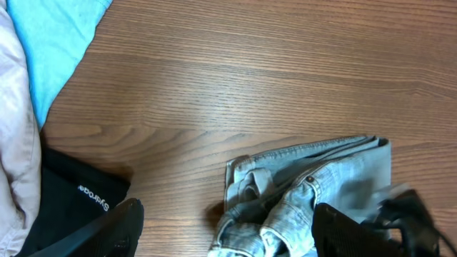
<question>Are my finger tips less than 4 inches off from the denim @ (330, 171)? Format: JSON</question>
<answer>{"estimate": false}</answer>
